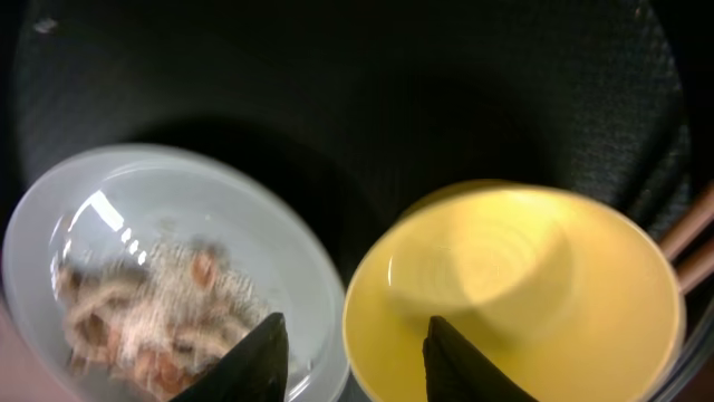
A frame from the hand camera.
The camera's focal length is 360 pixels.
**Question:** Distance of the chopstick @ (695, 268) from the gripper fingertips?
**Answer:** The chopstick @ (695, 268) is 14.5 cm away.

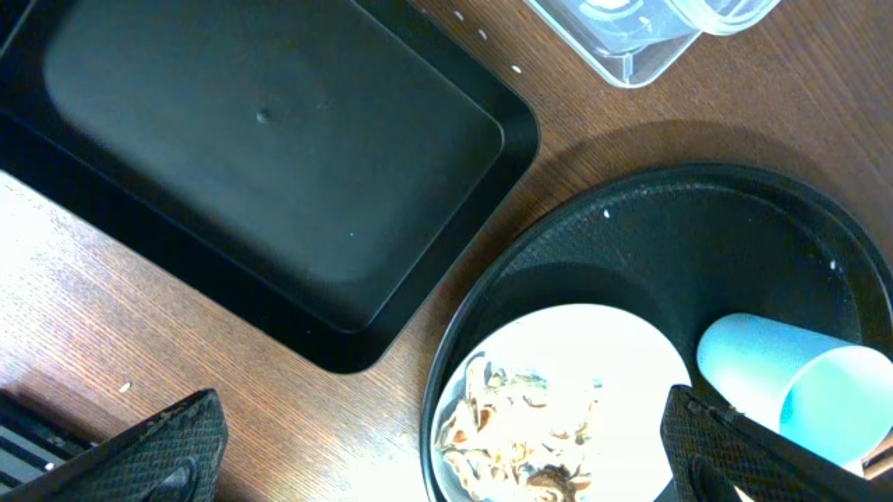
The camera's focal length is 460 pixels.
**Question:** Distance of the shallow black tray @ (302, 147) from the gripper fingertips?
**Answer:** The shallow black tray @ (302, 147) is 21.8 cm away.

